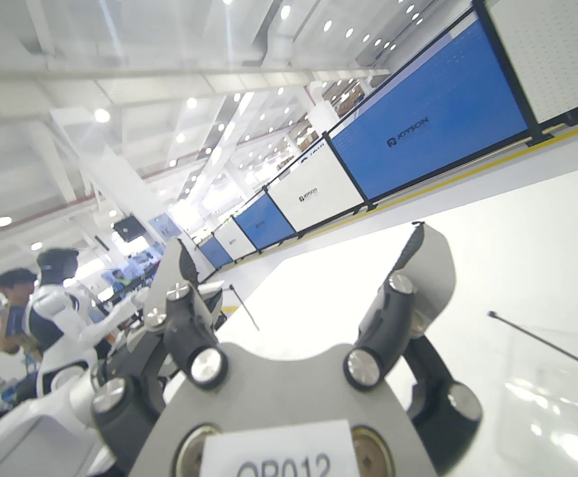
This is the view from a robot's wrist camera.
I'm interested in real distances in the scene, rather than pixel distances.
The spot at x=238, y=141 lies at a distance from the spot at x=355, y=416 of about 571cm.
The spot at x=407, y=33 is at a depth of 468cm.
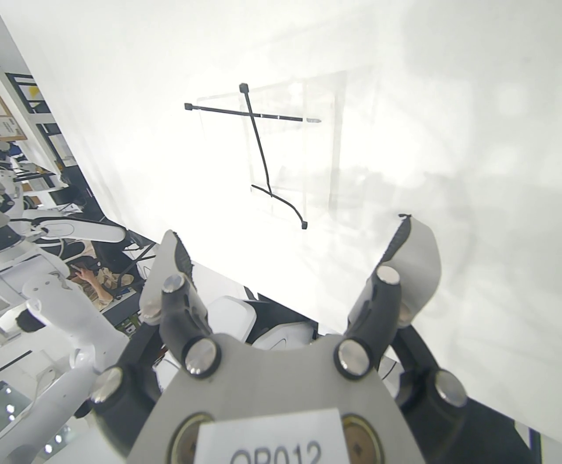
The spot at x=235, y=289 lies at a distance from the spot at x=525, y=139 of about 172cm.
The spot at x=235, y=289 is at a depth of 158cm.
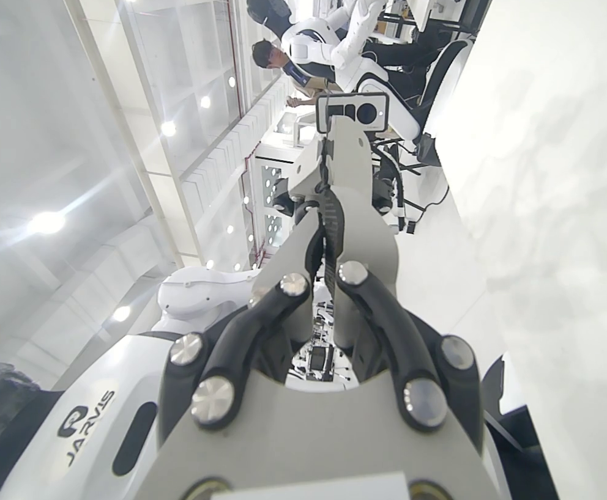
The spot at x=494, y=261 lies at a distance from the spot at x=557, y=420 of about 14cm.
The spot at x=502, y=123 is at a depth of 26cm.
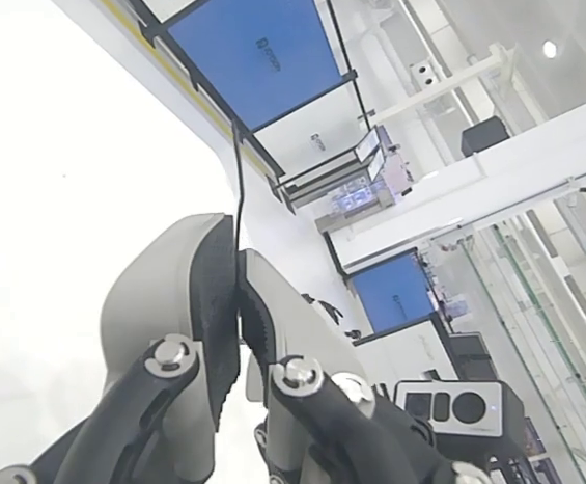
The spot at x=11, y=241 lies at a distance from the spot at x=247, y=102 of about 238cm.
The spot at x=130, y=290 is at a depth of 10cm.
